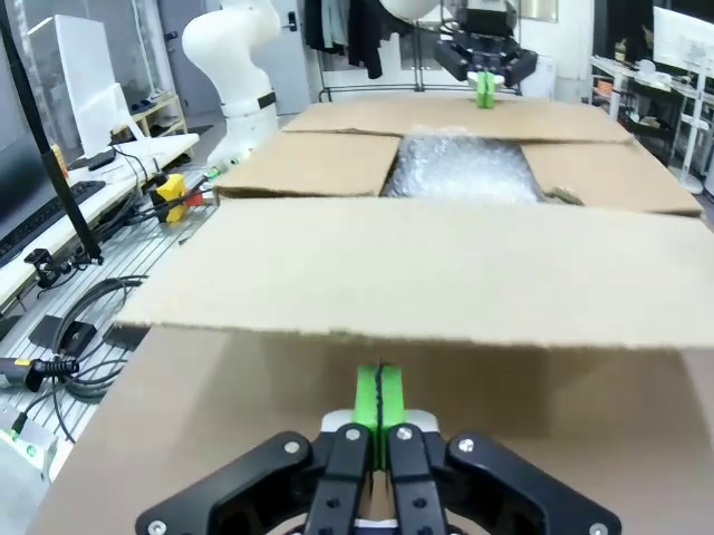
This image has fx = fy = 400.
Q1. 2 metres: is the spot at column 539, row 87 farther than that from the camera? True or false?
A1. True.

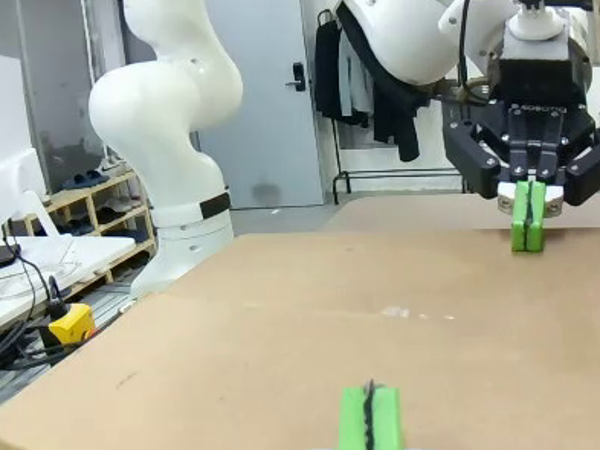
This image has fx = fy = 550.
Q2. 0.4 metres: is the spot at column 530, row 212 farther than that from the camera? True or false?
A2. False.

